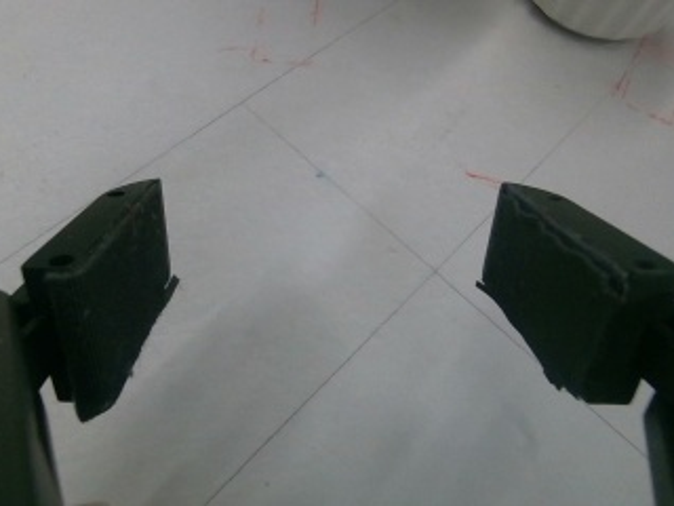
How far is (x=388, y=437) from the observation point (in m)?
0.123

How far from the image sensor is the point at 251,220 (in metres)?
0.146

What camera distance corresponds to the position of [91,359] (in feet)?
0.236

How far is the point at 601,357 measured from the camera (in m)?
0.077

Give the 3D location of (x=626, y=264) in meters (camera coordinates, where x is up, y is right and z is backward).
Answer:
(-0.002, 0.044, -0.073)

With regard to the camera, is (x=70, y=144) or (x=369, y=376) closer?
(x=369, y=376)

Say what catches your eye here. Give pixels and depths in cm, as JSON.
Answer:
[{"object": "table sheet", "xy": [357, 138], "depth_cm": 16.6}]

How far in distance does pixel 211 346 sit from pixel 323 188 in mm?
64

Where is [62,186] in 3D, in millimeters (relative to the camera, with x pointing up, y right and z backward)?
(22, -90, -142)

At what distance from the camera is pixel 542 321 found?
9.0 cm

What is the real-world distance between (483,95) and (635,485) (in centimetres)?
13.6

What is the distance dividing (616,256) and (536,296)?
1.9 centimetres

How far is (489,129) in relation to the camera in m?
0.175

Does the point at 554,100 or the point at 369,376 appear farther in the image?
the point at 554,100

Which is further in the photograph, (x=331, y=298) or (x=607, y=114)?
(x=607, y=114)

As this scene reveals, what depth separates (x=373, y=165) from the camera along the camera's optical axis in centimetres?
16.2

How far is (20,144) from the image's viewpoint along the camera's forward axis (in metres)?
0.147

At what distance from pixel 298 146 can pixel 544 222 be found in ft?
0.315
